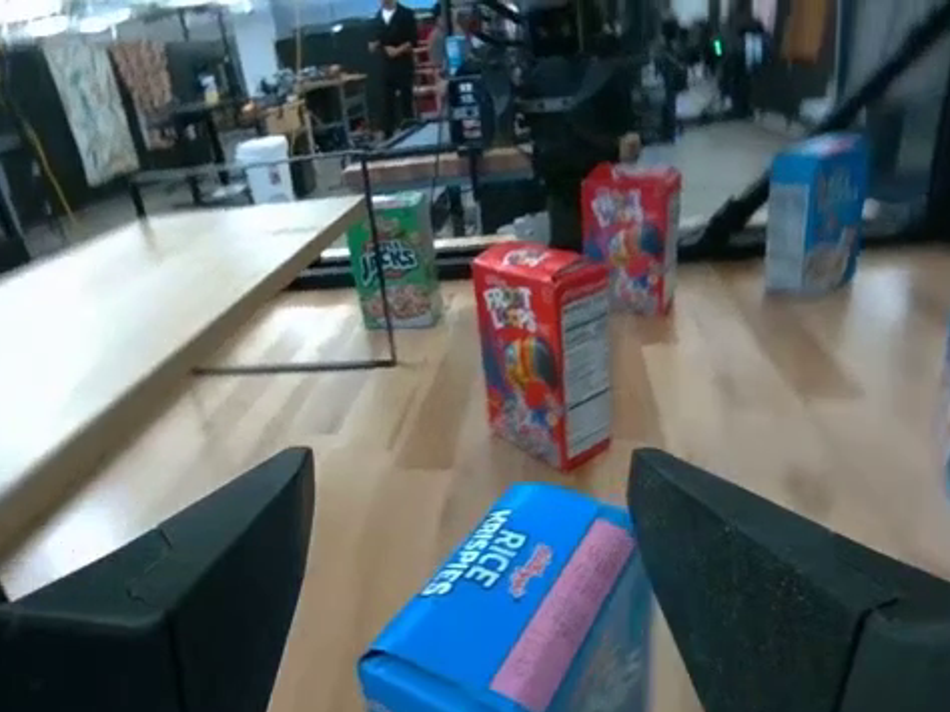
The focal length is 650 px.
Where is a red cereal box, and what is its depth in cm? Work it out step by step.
Position in the image: (628, 191)
Edge pixels: (583, 235), (675, 241)
Span in the image = sqrt((675 - 583)^2 + (241 - 235)^2) = 92 px
Real span: about 7.8 cm
Depth = focal length * real span / span in the image = 650 * 7.8 / 92 = 55.1 cm
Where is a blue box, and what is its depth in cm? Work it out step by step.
Position in the image: (820, 167)
Edge pixels: (811, 291), (821, 137)
Span in the image = sqrt((821 - 811)^2 + (291 - 137)^2) = 154 px
Real span: about 13.0 cm
Depth = focal length * real span / span in the image = 650 * 13.0 / 154 = 54.9 cm
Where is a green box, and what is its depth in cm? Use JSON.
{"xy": [401, 209], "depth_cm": 58.2}
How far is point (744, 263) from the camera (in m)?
0.676
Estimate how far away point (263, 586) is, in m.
0.081
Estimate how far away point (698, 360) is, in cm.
49.6
